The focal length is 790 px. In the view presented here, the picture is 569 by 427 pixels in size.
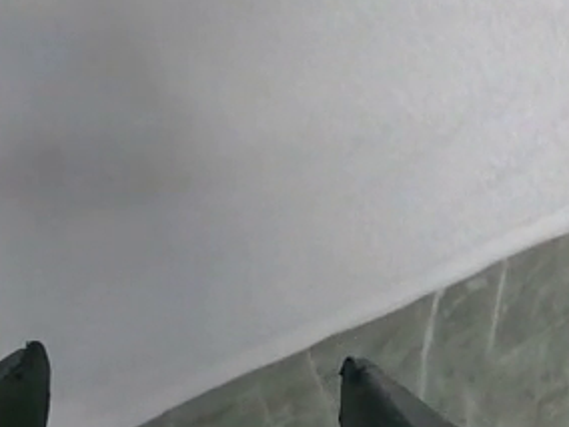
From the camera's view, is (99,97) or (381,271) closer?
(99,97)

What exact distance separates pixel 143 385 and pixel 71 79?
0.345 feet

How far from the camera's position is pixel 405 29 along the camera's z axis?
0.272m

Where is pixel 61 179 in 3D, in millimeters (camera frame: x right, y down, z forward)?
(-69, -10, 239)

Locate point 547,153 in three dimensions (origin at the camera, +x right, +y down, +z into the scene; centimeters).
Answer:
(9.8, -2.2, 30.3)

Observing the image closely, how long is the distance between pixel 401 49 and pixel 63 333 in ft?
0.484

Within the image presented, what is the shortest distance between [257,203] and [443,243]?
7.6cm

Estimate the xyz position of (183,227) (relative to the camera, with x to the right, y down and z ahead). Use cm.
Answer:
(-3.4, 0.5, 25.7)

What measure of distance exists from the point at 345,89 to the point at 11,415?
0.178m

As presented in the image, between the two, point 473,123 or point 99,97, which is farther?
point 473,123

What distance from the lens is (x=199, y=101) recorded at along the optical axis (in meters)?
0.251

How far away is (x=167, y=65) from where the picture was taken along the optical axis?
245 millimetres

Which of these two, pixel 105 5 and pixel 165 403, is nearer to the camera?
pixel 105 5

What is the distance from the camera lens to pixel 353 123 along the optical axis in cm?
27.2

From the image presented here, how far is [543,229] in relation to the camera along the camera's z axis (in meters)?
0.312

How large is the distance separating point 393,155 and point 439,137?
1.9cm

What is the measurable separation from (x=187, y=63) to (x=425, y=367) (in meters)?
0.152

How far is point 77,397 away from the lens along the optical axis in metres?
0.256

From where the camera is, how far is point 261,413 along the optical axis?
0.288 meters

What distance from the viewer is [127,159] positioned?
246 millimetres

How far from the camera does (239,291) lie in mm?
268
